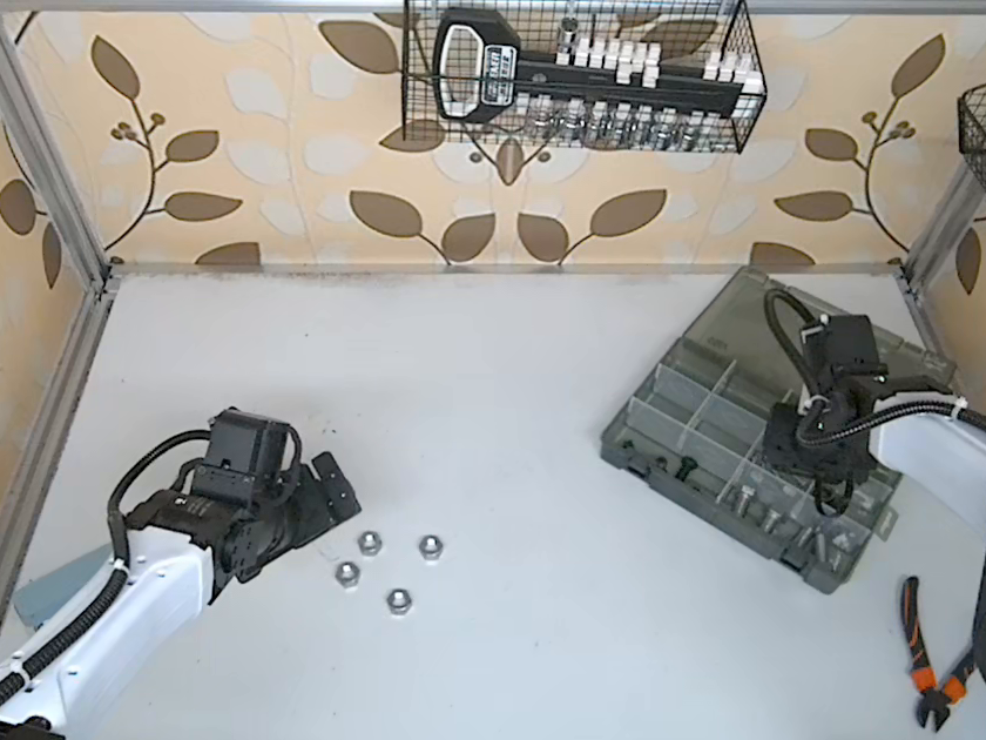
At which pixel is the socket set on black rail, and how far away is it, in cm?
(582, 92), 86.4 cm
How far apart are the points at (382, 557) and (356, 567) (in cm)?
3.2
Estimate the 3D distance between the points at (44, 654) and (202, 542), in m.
0.138
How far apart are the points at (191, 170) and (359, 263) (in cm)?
26.6
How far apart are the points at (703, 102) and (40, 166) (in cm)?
82.0
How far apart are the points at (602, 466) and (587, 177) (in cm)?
38.5
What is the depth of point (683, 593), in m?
0.916
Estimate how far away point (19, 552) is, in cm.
98.1
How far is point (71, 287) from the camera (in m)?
1.215
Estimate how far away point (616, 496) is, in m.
1.012
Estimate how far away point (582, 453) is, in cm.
103.3
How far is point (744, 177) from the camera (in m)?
1.144
